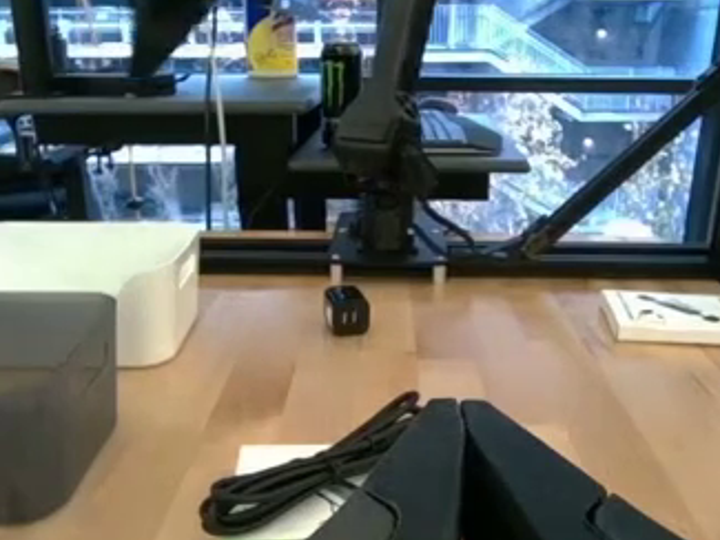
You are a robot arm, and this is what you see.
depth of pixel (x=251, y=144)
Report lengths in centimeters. 105.4 centimeters or so.
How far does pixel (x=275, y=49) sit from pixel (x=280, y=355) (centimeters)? Just about 105.1 centimeters.
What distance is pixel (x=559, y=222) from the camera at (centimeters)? Looks like 75.4 centimeters.
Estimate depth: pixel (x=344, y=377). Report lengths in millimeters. That's 533 millimeters.
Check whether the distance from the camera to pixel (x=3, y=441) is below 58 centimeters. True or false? true
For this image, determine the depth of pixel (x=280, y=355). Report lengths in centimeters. I'd say 57.3 centimeters.
